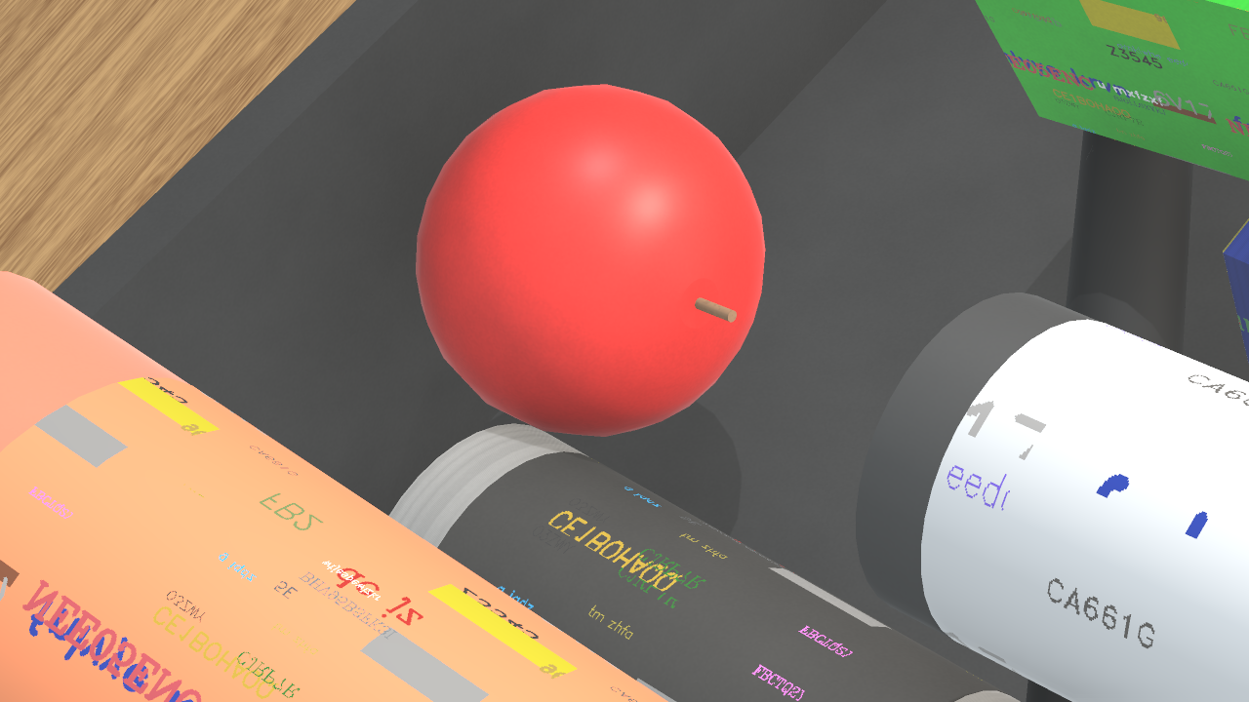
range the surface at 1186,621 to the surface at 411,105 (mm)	243
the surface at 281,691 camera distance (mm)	450
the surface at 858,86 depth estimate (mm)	747
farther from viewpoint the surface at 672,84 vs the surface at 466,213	surface at 672,84
